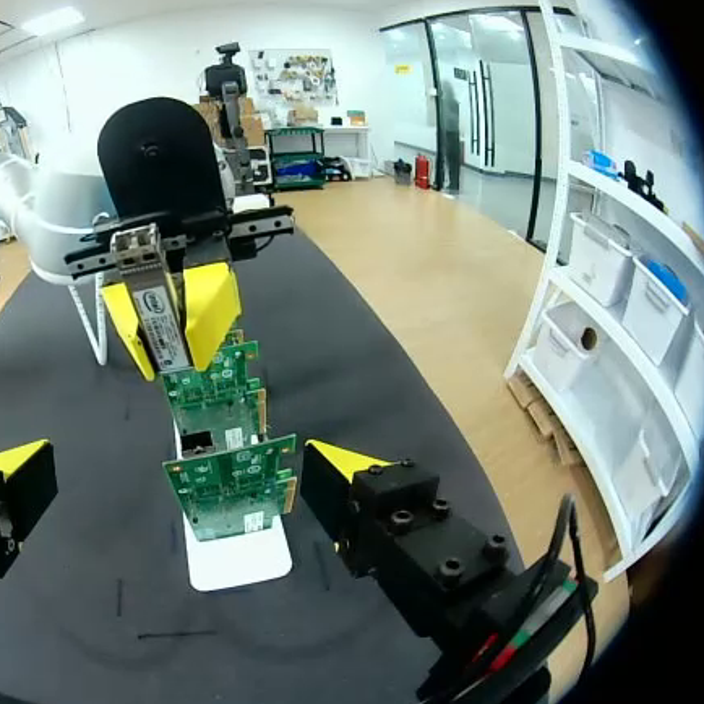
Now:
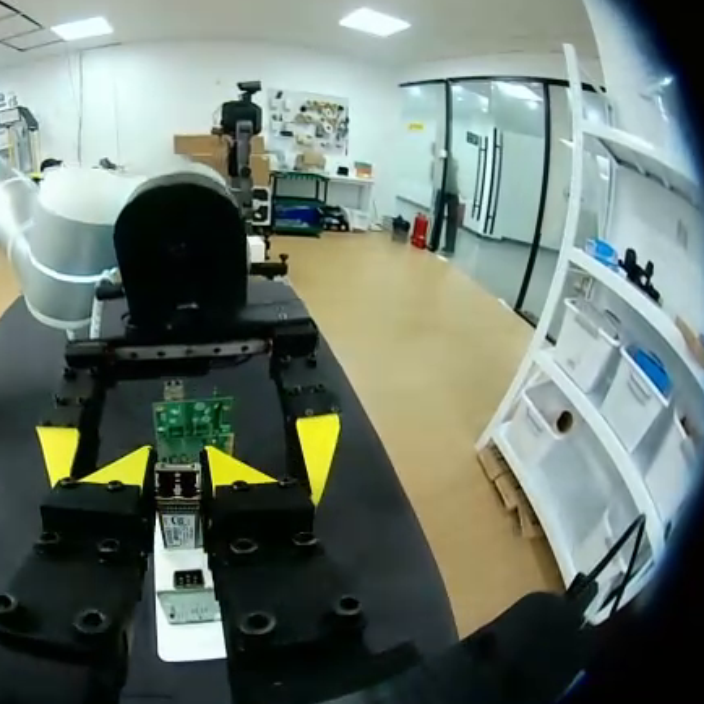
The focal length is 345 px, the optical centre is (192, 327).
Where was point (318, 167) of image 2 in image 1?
[311, 120]
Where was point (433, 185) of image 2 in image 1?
[429, 125]
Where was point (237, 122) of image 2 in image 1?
[222, 85]
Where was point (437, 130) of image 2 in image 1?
[424, 70]
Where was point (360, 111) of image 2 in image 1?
[345, 60]
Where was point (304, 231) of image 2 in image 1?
[306, 184]
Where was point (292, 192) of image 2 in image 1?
[289, 148]
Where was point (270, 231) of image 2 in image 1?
[272, 188]
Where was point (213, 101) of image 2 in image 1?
[195, 70]
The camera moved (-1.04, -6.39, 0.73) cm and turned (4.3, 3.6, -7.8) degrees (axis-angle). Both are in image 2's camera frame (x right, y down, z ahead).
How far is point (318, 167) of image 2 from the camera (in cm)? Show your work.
In image 1: (311, 120)
Lens distortion: too large to triangulate
Depth ~ 379.6 cm
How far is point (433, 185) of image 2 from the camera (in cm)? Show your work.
In image 1: (429, 125)
Lens distortion: too large to triangulate
Depth ~ 323.3 cm
